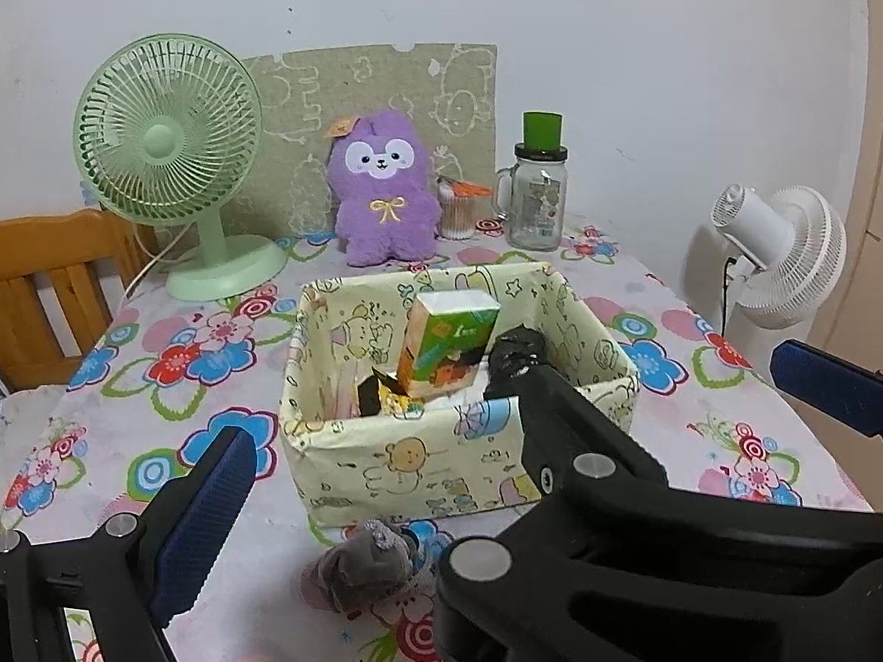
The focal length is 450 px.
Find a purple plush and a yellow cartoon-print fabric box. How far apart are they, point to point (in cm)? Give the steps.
Purple plush: at (384, 196), depth ≈ 56.1 cm
Yellow cartoon-print fabric box: at (414, 465), depth ≈ 22.1 cm
Gap in the image plane ≈ 22.5 cm
Depth gap = 56.1 - 22.1 = 34.0 cm
Distance = √(gap in the image plane² + depth gap²) = √(22.5² + 34.0²) = 40.8 cm
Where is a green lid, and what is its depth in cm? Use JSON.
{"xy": [543, 132], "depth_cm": 53.7}
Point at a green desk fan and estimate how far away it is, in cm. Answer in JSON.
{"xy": [171, 163], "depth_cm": 39.8}
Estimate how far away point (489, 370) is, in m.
0.331
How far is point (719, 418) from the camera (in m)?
0.317
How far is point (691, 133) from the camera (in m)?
0.696
